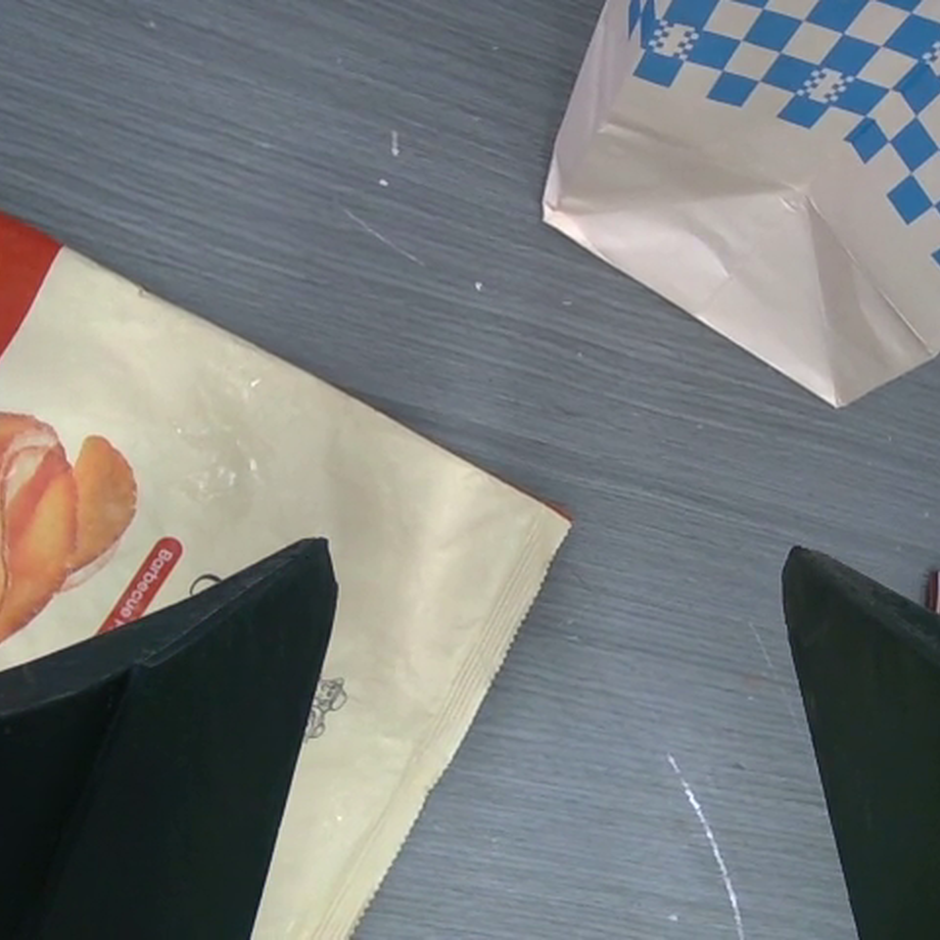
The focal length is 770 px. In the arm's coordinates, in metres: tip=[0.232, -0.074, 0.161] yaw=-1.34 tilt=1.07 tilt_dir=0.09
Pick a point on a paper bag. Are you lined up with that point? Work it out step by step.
Paper bag: pixel (856, 181)
Where the gripper would land if lowered vertically: (467, 581)
Error right in the image ≈ 0.107 m
Error up in the image ≈ 0.125 m
Image right, in the arm's axes = (cos(yaw), sin(yaw)) = (cos(-1.34), sin(-1.34)) = (0.229, -0.973)
Image up, in the arm's axes = (-sin(yaw), cos(yaw)) = (0.973, 0.229)
Move = error right * image right + error up * image up = 0.107 * (0.229, -0.973) + 0.125 * (0.973, 0.229) = (0.146, -0.075) m
Goal = tip + move = (0.232, -0.074) + (0.146, -0.075) = (0.378, -0.149) m
Length of the move = sqrt(0.146^2 + (-0.075)^2) = 0.164 m
Lined up (within 0.02 m)? 0.164 >= 0.02, so no
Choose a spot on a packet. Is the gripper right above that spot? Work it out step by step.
Packet: pixel (134, 455)
Where the gripper would land if lowered vertically: (467, 581)
Error right in the image ≈ -0.112 m
Error up in the image ≈ 0.039 m
Image right, in the arm's axes = (cos(yaw), sin(yaw)) = (cos(-1.34), sin(-1.34)) = (0.229, -0.973)
Image up, in the arm's axes = (-sin(yaw), cos(yaw)) = (0.973, 0.229)
Move = error right * image right + error up * image up = -0.112 * (0.229, -0.973) + 0.039 * (0.973, 0.229) = (0.012, 0.118) m
Goal = tip + move = (0.232, -0.074) + (0.012, 0.118) = (0.244, 0.044) m
Length of the move = sqrt(0.012^2 + 0.118^2) = 0.119 m
Lined up (within 0.02 m)? 0.119 >= 0.02, so no
